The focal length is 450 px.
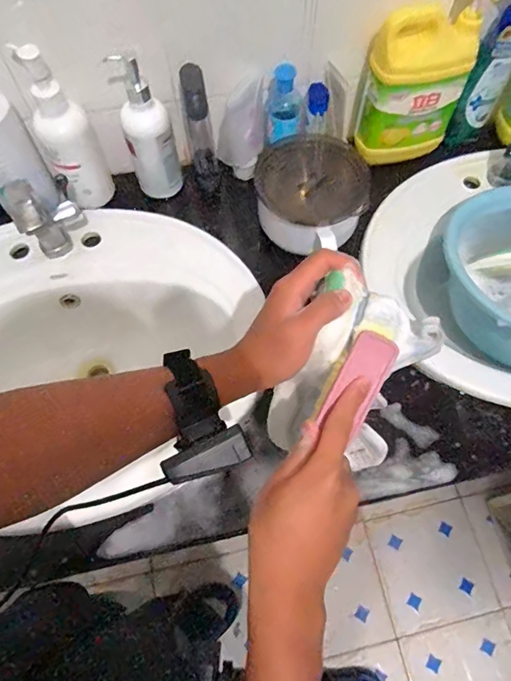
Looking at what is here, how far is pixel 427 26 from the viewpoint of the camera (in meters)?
0.60

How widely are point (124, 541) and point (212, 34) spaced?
66.7cm

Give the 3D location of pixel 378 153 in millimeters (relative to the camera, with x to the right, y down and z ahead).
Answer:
(196, -293, 726)

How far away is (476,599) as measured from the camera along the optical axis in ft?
3.69

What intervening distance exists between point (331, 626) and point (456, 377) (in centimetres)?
87.7

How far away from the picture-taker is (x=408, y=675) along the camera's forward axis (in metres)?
1.06

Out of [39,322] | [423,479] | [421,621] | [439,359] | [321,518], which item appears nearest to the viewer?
[321,518]

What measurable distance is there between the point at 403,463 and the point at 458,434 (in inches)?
3.21

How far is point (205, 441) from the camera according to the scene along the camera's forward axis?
0.36 m

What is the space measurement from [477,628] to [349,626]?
12.78 inches

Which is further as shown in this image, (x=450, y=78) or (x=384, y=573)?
(x=384, y=573)

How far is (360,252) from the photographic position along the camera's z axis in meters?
0.70

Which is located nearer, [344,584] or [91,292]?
[91,292]

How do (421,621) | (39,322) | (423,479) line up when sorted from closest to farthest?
1. (423,479)
2. (39,322)
3. (421,621)

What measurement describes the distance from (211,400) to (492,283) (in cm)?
48.0

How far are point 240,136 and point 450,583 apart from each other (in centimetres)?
118.8

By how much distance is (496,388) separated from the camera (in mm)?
580

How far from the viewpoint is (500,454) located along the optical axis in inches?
21.44

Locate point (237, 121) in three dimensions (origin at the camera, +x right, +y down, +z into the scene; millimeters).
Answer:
(-24, -312, 672)

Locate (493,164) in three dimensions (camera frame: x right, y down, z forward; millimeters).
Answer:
(389, -285, 738)

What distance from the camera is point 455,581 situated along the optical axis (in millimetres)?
1150

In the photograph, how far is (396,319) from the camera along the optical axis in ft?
1.23
